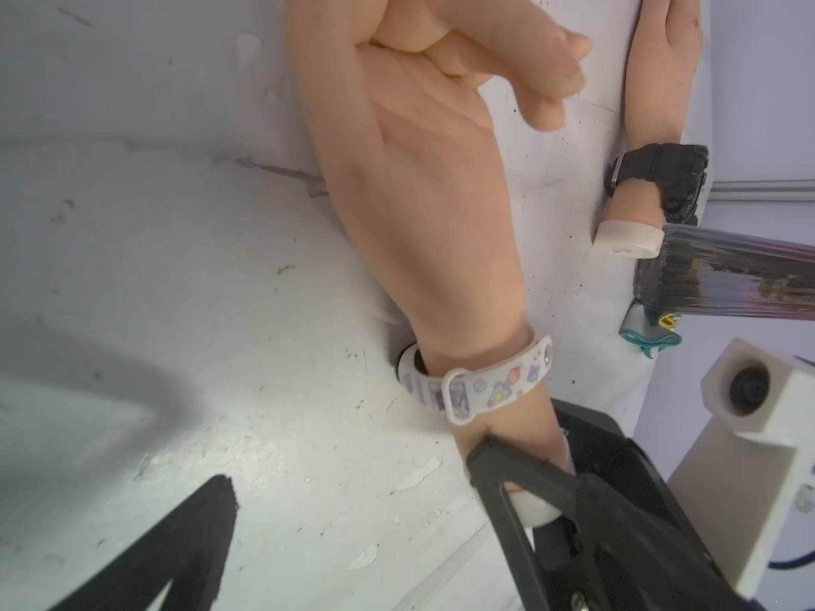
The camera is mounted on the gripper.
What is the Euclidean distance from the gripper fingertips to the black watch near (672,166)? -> 11.5 inches.
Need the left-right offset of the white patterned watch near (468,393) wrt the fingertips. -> 0.9 inches to the right.
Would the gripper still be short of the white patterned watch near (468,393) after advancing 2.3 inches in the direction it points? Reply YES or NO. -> NO.
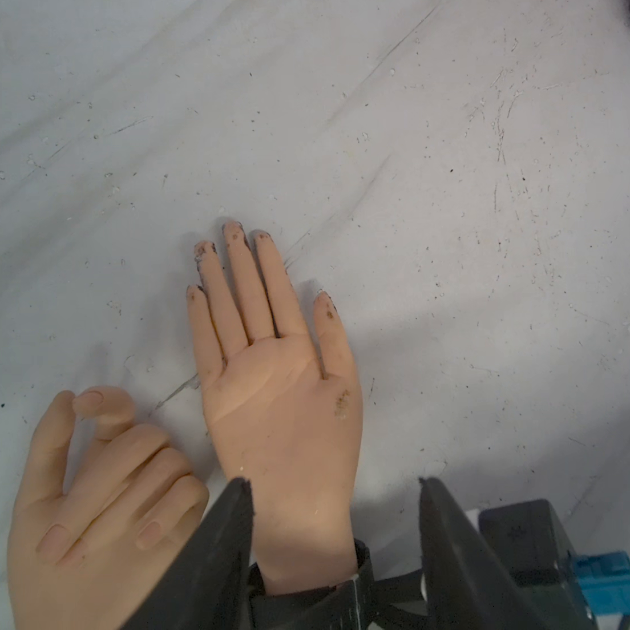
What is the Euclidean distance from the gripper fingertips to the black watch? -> 4.6 inches.
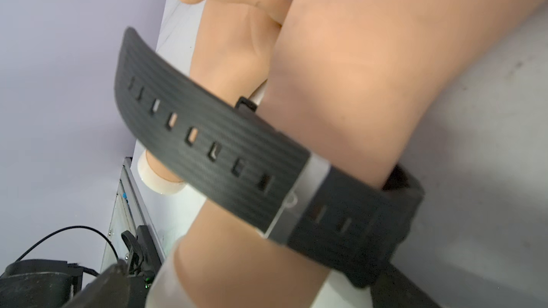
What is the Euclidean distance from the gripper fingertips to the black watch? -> 2.0 inches.
